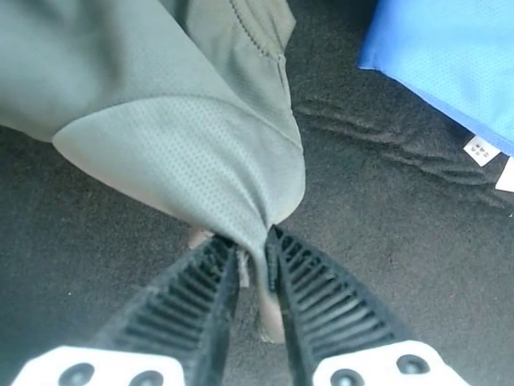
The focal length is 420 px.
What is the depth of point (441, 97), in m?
0.163
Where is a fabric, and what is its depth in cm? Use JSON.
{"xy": [474, 27], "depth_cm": 16.3}
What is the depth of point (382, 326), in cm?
8.9
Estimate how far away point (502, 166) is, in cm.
24.3
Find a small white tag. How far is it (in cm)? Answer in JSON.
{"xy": [478, 149], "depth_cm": 23.9}
